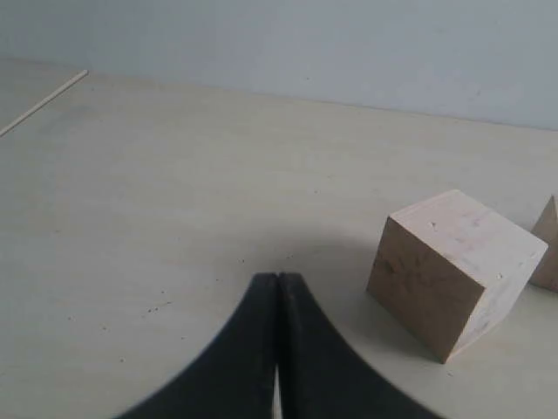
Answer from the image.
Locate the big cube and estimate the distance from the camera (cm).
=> column 453, row 271, 26.3 cm
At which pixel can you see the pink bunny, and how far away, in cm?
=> Not in this picture.
